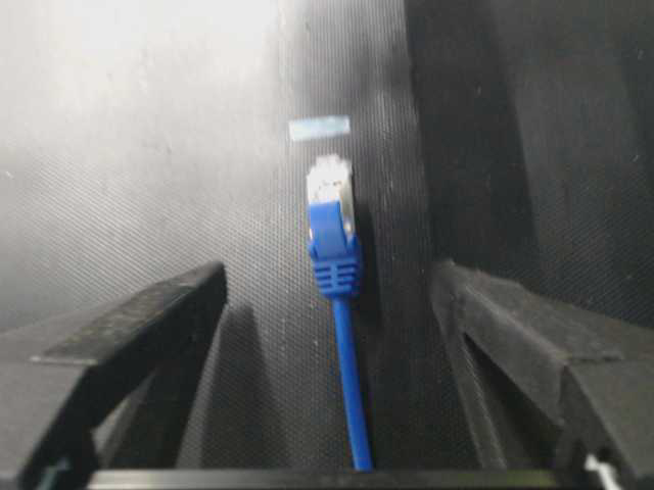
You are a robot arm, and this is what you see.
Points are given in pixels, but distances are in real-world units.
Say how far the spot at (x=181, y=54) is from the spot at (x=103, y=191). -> 0.049m
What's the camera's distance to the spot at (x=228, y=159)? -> 0.188m
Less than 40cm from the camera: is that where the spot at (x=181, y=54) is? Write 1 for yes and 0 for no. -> 1
